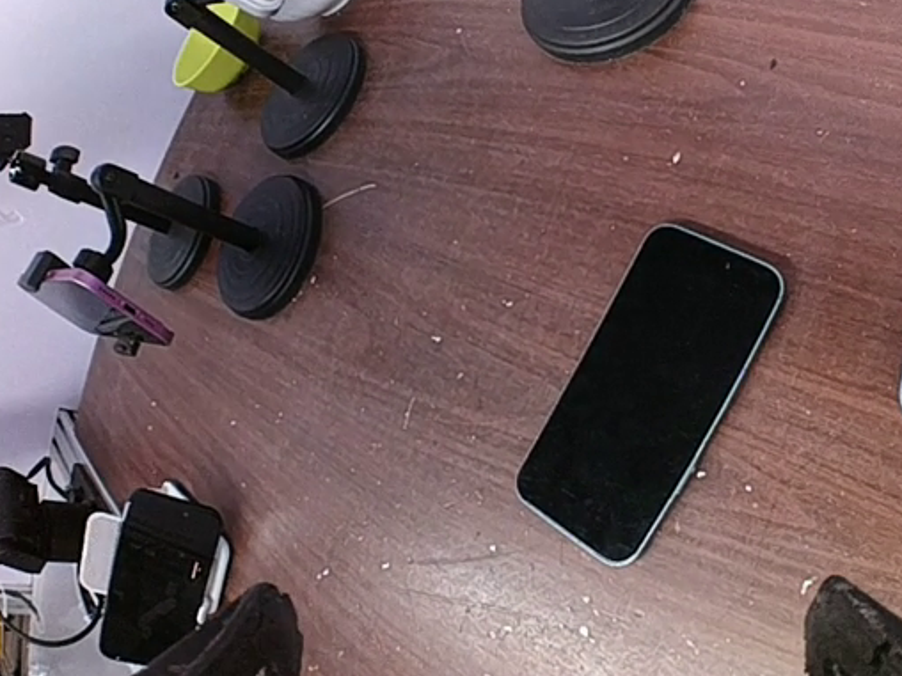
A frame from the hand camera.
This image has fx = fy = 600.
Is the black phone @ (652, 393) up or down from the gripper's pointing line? Down.
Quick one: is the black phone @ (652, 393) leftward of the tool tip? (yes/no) No
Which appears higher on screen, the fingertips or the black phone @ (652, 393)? The black phone @ (652, 393).
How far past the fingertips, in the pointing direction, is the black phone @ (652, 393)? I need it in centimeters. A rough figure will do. 16 cm.
